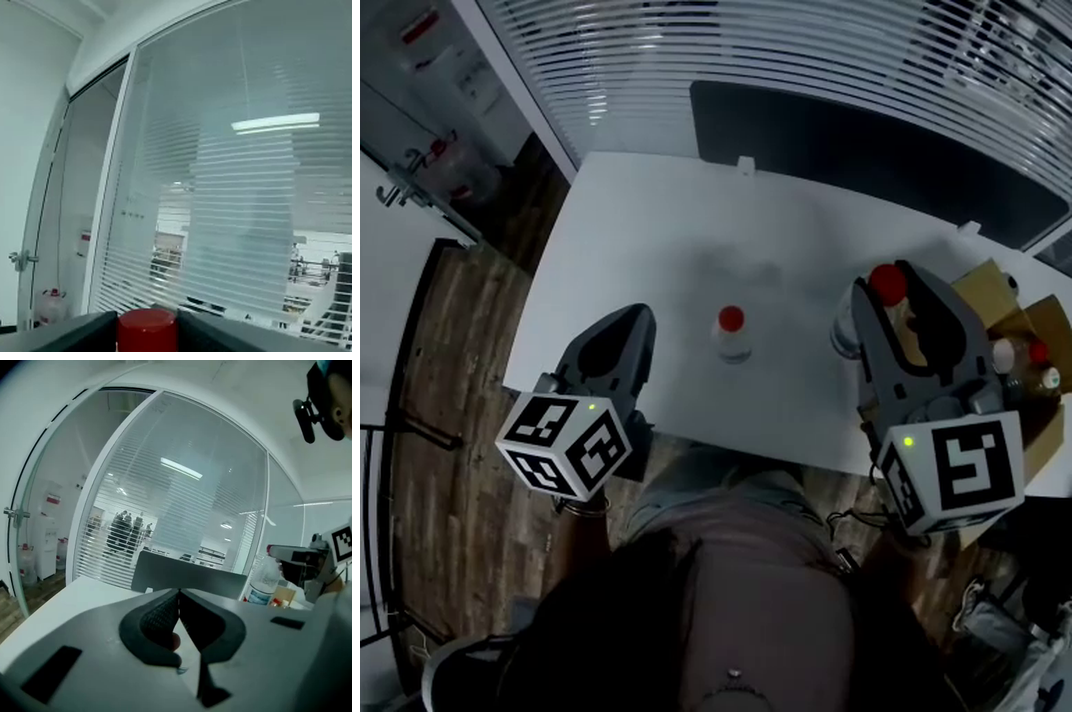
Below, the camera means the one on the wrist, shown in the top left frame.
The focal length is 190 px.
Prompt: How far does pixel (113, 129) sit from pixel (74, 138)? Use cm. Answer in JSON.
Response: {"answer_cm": 144.2}

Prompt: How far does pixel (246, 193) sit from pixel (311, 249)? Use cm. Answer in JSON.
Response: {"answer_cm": 23.3}

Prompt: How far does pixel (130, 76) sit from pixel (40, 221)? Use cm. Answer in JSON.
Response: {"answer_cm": 153.9}

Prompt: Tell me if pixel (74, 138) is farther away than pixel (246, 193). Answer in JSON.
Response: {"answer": true}

